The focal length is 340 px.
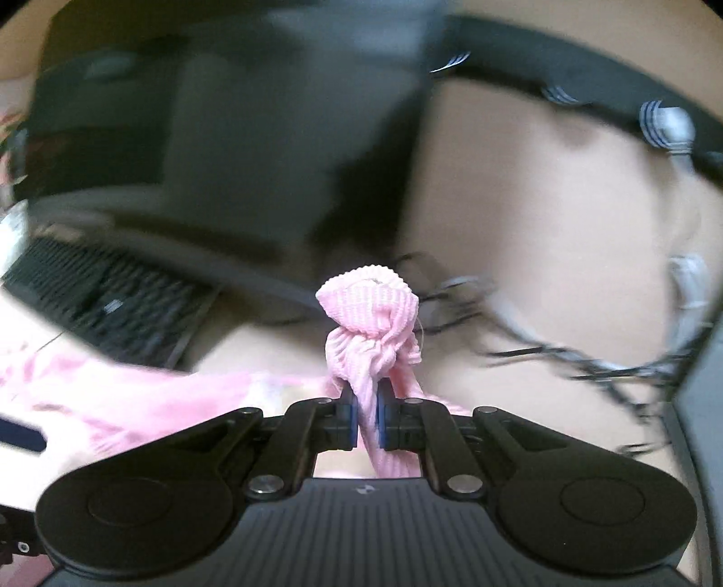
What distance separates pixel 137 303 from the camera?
26.5 centimetres

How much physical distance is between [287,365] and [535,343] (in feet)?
0.881

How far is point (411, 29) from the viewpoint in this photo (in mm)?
137

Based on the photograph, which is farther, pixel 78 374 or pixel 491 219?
pixel 491 219

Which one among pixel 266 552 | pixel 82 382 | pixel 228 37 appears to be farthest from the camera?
pixel 82 382

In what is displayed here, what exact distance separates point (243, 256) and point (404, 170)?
0.405 ft

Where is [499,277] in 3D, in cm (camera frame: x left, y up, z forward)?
(-15.1, 3.7, 36.4)

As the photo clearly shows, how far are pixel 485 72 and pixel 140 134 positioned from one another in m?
0.337

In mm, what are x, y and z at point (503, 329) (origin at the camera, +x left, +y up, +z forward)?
(-157, -22, 371)

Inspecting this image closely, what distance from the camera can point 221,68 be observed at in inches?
6.98

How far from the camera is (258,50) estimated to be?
0.166 metres

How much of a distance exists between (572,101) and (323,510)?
0.386 meters

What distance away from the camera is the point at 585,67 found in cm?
21.7

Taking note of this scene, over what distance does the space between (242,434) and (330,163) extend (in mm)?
156

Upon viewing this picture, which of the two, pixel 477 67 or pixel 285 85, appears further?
pixel 477 67

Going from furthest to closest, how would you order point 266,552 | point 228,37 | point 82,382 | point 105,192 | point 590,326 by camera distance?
point 590,326 > point 105,192 > point 82,382 > point 228,37 > point 266,552

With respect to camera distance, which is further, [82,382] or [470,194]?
[470,194]

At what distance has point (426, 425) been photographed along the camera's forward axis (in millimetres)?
86

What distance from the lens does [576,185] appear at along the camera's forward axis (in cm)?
29.4

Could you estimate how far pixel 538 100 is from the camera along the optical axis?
10.62 inches

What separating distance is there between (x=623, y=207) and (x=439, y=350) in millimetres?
266

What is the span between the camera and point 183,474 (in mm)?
53

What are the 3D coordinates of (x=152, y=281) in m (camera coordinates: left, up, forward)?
(0.209, 0.028, 0.284)
